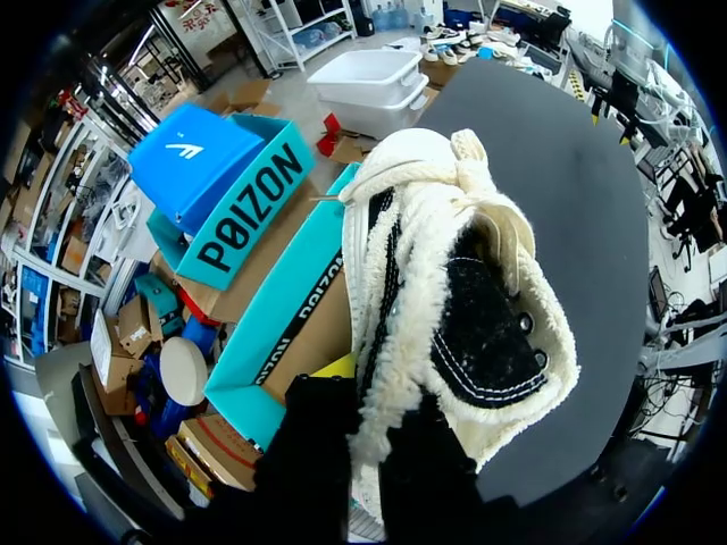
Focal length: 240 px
Question: Estimate the camera's range to the point at <294, 99>. [m] Round it.
Answer: ~1.92 metres

Question: Quick one: depth of the point at <239, 438>, in m? Round it.
Answer: ~0.73 metres

Question: Find out if the point at <262, 179> is farther than 0.34 metres from the camera
Answer: Yes

Question: how far is the point at <194, 262> from the point at <239, 438> in real life
[m] Round it.
Answer: ~0.85 metres

Question: Is the point at <236, 302> or is the point at <194, 262> the farther one from the camera?
Answer: The point at <236, 302>

Question: distance from camera to the point at <384, 90>, in m? Round it.
Answer: ~0.64 metres

Question: How far off is the point at <347, 341> from whoever took this picture, in m? Round it.
Answer: ~0.35 metres

